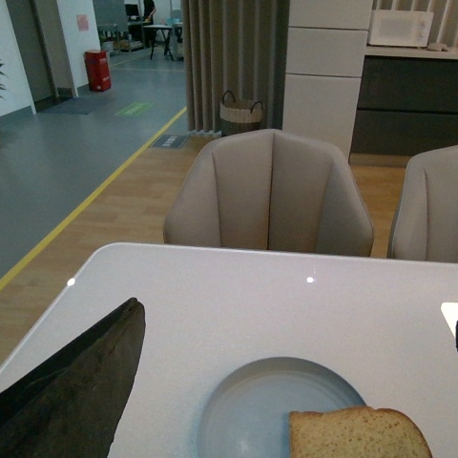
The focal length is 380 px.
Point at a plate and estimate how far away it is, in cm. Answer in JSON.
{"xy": [255, 409], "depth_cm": 45.5}
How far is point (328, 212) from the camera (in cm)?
89.5
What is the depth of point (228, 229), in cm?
92.9
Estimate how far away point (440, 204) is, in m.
0.87
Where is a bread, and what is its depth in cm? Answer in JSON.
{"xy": [361, 434], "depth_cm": 39.2}
